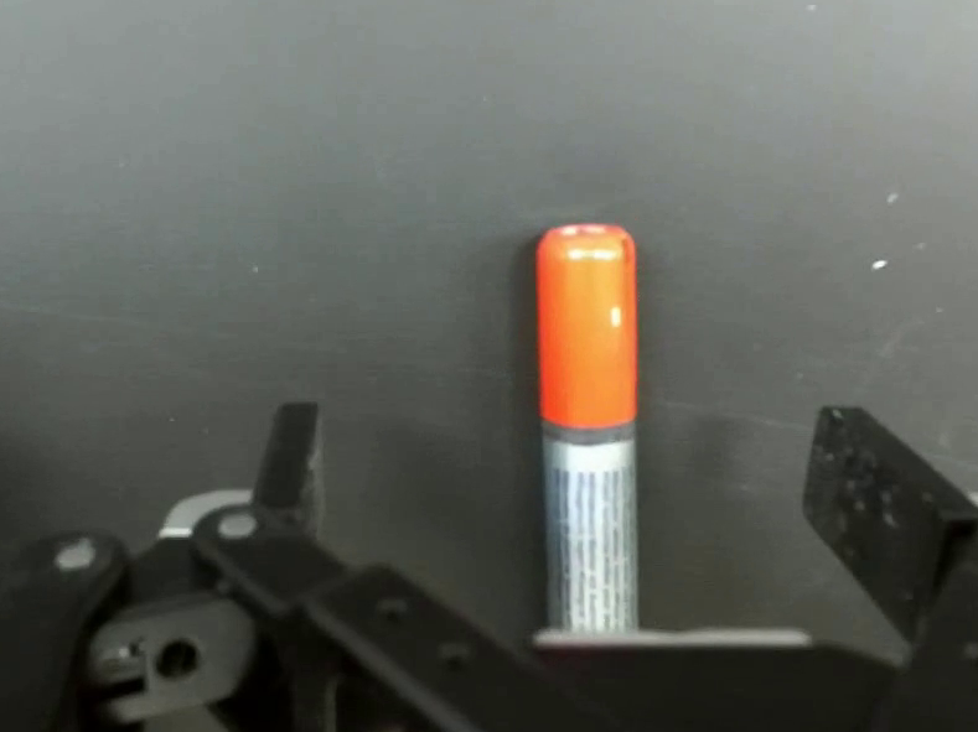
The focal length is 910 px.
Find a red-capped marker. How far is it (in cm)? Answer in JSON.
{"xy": [588, 432], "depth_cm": 17.0}
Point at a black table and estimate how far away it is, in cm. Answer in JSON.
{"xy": [99, 133], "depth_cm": 17.4}
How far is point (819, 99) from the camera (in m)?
0.173
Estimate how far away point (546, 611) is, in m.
0.199
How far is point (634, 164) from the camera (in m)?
0.176
